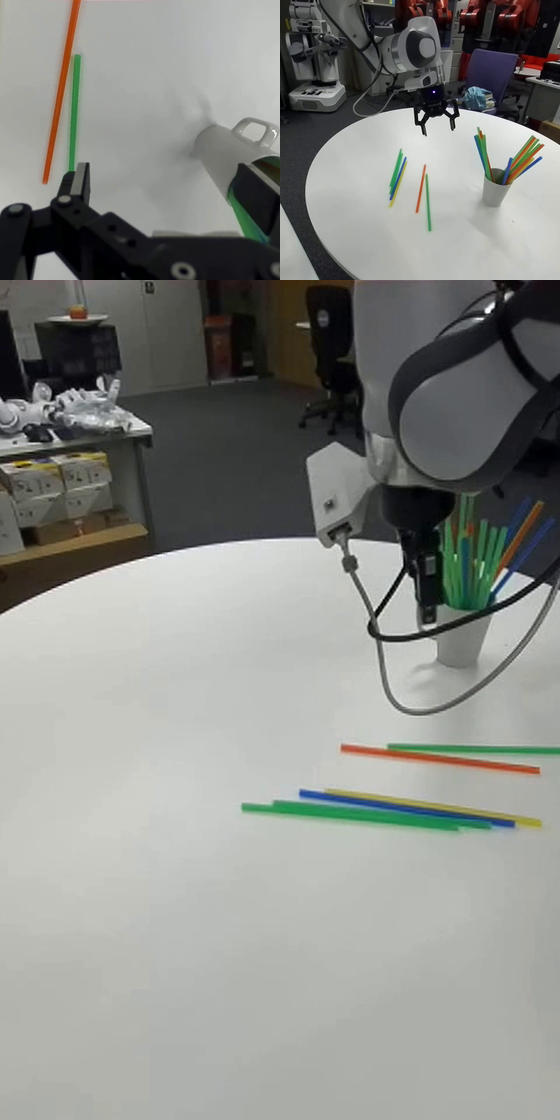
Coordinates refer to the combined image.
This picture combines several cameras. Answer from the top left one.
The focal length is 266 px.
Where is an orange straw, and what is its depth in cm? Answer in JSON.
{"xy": [61, 85], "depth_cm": 32.7}
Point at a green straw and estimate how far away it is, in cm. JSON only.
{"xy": [74, 113], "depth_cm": 34.9}
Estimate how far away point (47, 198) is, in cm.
40.7
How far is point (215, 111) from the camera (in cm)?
39.7
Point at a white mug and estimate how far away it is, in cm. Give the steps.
Location: (223, 149)
Edges: (206, 169), (276, 125)
Size in the image = sqrt((276 - 206)^2 + (169 - 125)^2) = 83 px
True size: about 10.3 cm
Distance from the camera = focal length * true size / size in the image = 266 * 10.3 / 83 = 33.0 cm
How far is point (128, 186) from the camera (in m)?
0.43
